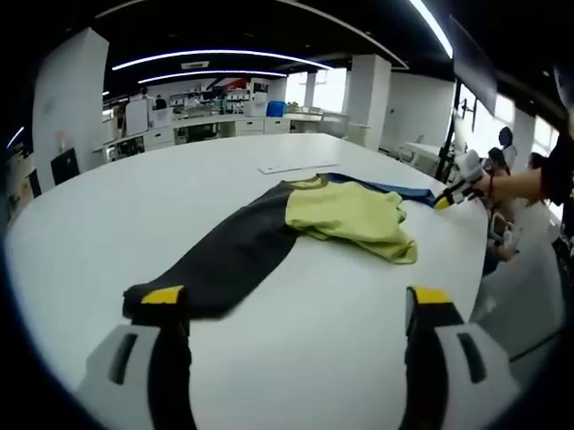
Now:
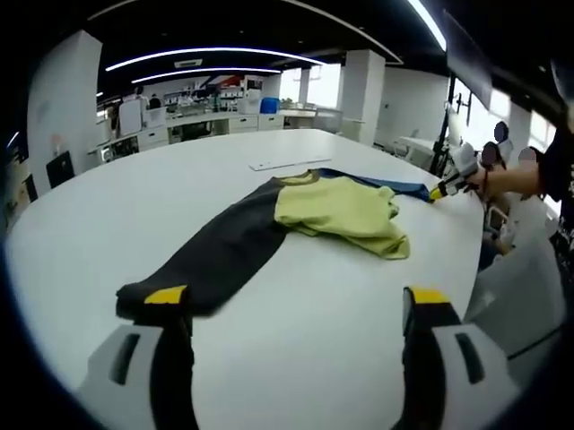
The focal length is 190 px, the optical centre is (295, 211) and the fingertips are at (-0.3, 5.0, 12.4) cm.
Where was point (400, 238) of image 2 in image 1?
[408, 243]
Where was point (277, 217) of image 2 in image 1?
[288, 220]
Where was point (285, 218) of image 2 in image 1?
[296, 221]
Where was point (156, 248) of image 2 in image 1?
[164, 249]
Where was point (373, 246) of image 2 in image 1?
[382, 250]
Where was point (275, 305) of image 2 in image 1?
[286, 308]
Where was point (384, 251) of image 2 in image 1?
[393, 256]
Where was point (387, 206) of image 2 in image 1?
[395, 211]
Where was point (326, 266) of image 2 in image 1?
[337, 270]
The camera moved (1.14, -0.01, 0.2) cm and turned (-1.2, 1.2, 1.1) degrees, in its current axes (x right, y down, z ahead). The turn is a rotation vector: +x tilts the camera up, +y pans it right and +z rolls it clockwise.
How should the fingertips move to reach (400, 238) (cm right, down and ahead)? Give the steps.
In image 1: (408, 243)
Lens distortion: too large to triangulate
Estimated depth ≈ 27.4 cm
Right of the camera ≈ 17.2 cm
Down from the camera ≈ 4.5 cm
Offset = (right, down, depth) − fingertips = (17.2, 4.5, 27.4) − (-0.3, 5.0, 12.4) = (17.5, -0.5, 15.0) cm
Would closing now pinch that exact spot? no
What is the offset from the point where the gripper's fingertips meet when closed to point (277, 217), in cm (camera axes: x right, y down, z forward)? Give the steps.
In image 1: (288, 220)
Lens distortion: small
Corrected for the turn = (288, 220) rotated by (1.2, -1.2, -1.1) degrees = (284, 216)
Disparity in x = 284 − 277 = 7 px, too small to triangulate
Estimated depth ≈ 30.4 cm
Right of the camera = (x − centre x) × depth / focal length = (277 − 295) × 30.4 / 190 = -2.9 cm
Down from the camera = (y − centre y) × depth / focal length = (217 − 211) × 30.4 / 190 = 1.0 cm
Offset = (right, down, depth) − fingertips = (-2.9, 1.0, 30.4) − (-0.3, 5.0, 12.4) = (-2.6, -4.0, 18.0) cm
Would closing now pinch that exact spot? no
